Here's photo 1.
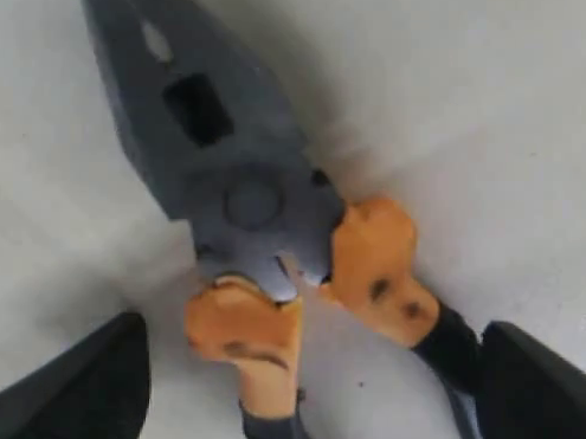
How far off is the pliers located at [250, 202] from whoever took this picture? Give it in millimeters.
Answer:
97 millimeters
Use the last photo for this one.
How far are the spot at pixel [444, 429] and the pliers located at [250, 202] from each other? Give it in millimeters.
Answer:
89 millimeters
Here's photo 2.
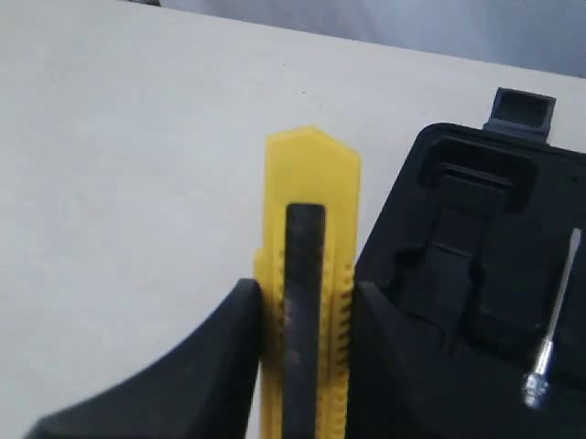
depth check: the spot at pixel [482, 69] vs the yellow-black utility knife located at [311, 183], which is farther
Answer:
the spot at pixel [482, 69]
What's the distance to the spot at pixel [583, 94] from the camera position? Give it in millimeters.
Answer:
262 millimeters
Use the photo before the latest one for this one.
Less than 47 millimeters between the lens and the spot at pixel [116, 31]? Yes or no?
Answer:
no
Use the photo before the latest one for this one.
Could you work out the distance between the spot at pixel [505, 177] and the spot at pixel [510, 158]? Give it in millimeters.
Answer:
4 millimeters
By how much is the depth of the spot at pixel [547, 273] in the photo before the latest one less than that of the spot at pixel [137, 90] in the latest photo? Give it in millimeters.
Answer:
209 millimeters
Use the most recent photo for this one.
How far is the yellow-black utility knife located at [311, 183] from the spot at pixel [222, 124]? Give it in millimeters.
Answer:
208 millimeters
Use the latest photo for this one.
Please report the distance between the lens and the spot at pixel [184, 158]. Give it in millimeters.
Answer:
291 millimeters
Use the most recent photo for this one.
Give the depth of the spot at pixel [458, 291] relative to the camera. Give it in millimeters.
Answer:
201 millimeters
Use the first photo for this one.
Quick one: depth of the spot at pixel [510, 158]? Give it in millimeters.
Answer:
114 millimeters
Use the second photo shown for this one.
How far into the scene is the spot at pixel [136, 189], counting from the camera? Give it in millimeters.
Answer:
283 millimeters
